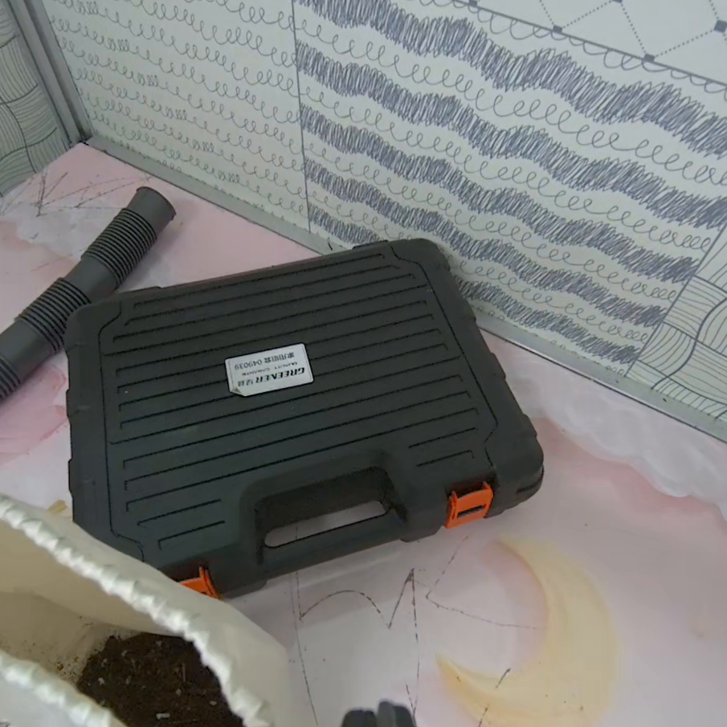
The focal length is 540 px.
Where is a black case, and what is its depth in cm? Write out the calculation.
Pixel: (198, 467)
Opposite edges: (70, 463), (504, 379)
Size in pixels = sqrt((504 - 70)^2 + (463 - 379)^2) = 442 px
Real size: about 35.8 cm
Depth = focal length * real size / size in pixels = 540 * 35.8 / 442 = 43.7 cm
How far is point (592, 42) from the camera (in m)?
0.391
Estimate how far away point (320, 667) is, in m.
0.421
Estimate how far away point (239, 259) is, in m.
0.642
